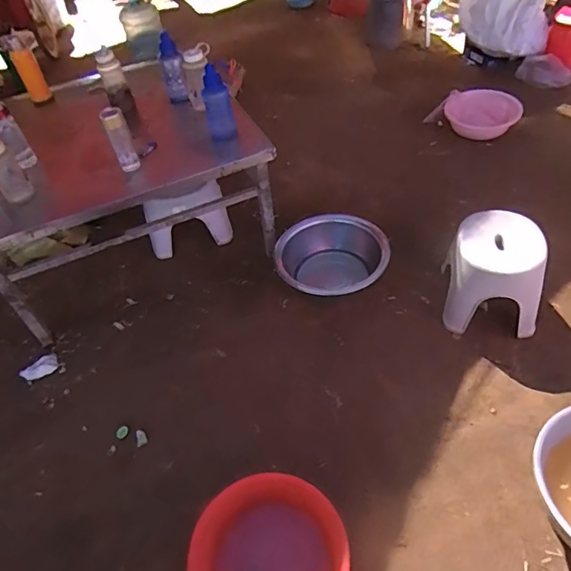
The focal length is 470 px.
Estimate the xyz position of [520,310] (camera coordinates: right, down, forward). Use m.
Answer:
(0.772, 0.082, 1.542)

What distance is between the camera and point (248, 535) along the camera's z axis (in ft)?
3.80

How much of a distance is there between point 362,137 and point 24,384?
2.03 m

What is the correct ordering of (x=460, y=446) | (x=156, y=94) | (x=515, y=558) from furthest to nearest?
1. (x=156, y=94)
2. (x=460, y=446)
3. (x=515, y=558)

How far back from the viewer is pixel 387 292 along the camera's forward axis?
180.4 centimetres

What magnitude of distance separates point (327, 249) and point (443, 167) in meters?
0.96

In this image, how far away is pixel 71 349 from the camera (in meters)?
1.77

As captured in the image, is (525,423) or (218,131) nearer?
(525,423)

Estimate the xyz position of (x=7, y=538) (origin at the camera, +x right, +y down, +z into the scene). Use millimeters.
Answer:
(-801, 729, 1353)

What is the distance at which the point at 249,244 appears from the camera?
2068 mm

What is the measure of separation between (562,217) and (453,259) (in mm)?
854

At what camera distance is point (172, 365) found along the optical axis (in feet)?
5.38

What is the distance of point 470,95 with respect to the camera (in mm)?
2612

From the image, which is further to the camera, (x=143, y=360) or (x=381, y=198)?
(x=381, y=198)

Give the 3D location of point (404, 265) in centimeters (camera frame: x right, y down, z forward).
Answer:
(47.6, -7.9, 188.6)

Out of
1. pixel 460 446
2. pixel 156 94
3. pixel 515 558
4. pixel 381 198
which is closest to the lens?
pixel 515 558

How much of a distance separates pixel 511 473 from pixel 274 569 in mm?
702

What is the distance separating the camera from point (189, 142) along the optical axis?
2139 mm

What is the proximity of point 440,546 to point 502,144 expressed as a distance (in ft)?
6.77

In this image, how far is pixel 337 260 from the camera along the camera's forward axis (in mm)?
1798

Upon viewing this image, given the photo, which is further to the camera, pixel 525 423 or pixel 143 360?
pixel 143 360

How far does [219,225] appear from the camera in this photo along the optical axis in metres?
2.01

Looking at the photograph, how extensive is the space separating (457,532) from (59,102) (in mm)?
2153
